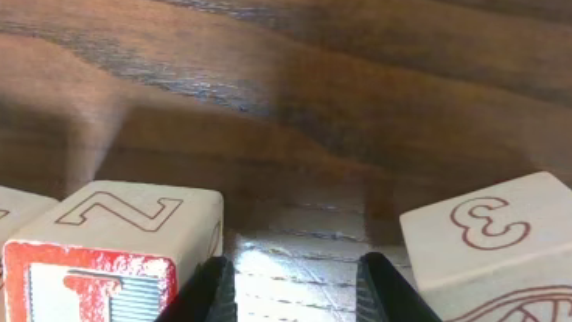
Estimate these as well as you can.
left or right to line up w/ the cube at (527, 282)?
That's right.
